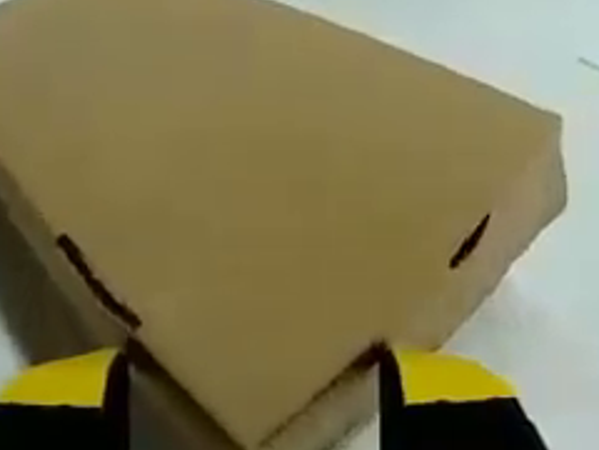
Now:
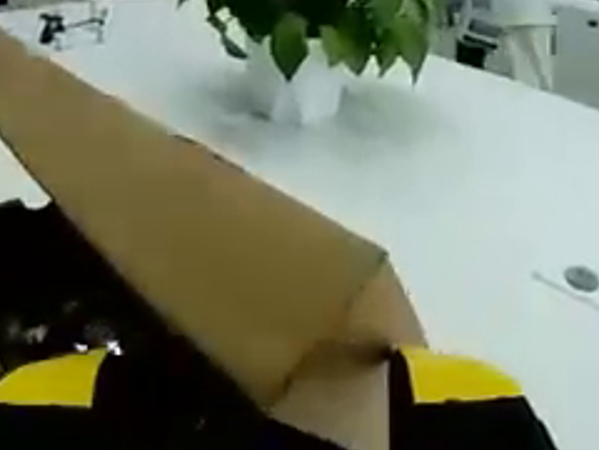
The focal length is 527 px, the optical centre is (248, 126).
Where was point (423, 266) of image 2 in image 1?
[457, 50]
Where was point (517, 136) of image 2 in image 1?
out of view
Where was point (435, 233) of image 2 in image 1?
[466, 21]
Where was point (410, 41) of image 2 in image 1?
out of view
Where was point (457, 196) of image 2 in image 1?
out of view
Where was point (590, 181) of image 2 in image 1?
out of view
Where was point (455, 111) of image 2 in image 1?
out of view
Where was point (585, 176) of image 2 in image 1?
out of view
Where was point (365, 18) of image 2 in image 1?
out of view
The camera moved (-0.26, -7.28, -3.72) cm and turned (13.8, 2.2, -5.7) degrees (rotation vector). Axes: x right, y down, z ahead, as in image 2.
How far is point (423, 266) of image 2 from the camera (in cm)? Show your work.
In image 1: (457, 50)
Lens distortion: too large to triangulate
Estimated depth ≈ 44.2 cm
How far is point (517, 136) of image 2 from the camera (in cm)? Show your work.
In image 1: out of view, so can't triangulate
Estimated depth ≈ 72.4 cm
